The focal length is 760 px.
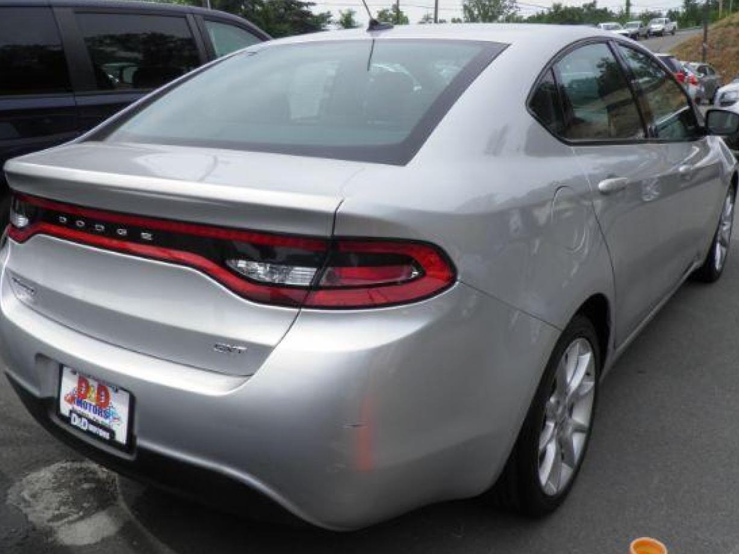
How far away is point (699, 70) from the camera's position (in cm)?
2765

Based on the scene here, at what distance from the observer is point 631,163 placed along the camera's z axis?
2957 mm

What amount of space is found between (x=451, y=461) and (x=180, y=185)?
0.99 metres

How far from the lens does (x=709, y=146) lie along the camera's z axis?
4.31m

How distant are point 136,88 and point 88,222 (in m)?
3.17

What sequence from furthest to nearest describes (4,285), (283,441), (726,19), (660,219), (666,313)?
(726,19), (666,313), (660,219), (4,285), (283,441)

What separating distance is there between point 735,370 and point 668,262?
70 centimetres

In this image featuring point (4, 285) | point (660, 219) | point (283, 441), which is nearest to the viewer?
point (283, 441)

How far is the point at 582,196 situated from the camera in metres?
2.49

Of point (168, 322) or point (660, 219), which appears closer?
point (168, 322)

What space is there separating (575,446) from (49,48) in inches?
147

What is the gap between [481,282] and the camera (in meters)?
1.93

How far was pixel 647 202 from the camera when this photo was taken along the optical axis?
3070mm

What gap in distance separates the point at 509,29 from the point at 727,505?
1.83m

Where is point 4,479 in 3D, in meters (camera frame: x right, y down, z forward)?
(-1.31, 0.73, 2.71)

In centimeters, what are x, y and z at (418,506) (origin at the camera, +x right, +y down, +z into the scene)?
(13, 61, 202)

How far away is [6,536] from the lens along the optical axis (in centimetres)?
240

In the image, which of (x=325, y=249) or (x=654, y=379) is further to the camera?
(x=654, y=379)

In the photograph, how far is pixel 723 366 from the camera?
383 cm

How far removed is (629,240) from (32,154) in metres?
2.12

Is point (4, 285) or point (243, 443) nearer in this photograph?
point (243, 443)

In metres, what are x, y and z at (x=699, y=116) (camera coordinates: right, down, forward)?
(1.81, -0.88, 4.22)

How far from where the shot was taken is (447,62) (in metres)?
2.50
